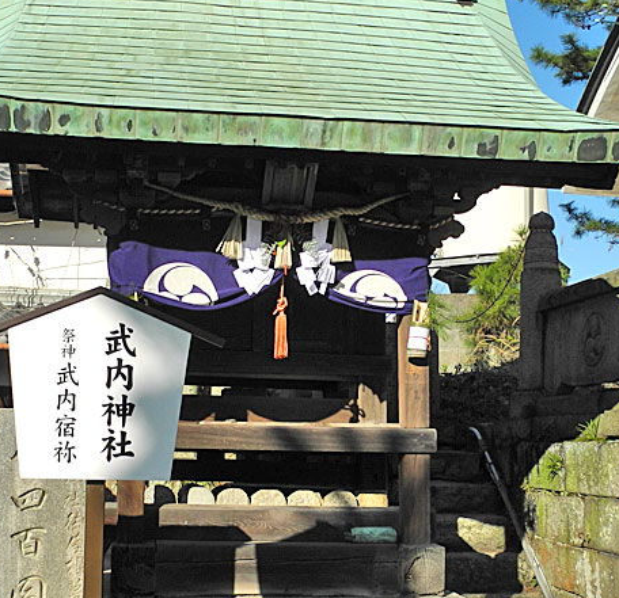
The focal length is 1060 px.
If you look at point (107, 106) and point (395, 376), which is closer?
point (107, 106)

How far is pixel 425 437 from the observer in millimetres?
8852

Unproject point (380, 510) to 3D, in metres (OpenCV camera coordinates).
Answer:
(0.63, 1.87, 9.42)

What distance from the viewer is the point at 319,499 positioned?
960 cm

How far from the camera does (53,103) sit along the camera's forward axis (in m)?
7.48

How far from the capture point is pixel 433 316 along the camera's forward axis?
19.2 m

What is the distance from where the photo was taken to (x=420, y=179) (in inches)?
341

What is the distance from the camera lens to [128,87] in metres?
8.09

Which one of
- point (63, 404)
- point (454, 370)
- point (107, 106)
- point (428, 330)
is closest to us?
point (63, 404)

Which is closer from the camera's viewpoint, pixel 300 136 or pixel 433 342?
pixel 300 136

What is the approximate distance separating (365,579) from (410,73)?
4286 mm

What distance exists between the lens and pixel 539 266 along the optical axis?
39.0 feet

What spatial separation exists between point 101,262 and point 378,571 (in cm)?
849

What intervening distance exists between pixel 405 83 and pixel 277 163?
1.44m

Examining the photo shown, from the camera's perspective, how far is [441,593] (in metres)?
8.69

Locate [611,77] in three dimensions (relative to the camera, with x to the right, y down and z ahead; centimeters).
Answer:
(379, -277, 1338)

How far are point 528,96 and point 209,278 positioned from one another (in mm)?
3101

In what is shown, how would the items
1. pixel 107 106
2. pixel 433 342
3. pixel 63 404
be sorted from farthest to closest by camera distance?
pixel 433 342
pixel 107 106
pixel 63 404

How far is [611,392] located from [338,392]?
9.29 ft

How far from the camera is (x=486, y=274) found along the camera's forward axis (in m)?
20.2

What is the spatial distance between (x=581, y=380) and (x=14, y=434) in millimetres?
5960

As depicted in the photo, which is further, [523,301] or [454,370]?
[454,370]

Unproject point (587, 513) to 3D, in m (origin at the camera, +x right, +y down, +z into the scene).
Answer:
(2.49, 1.92, 9.61)
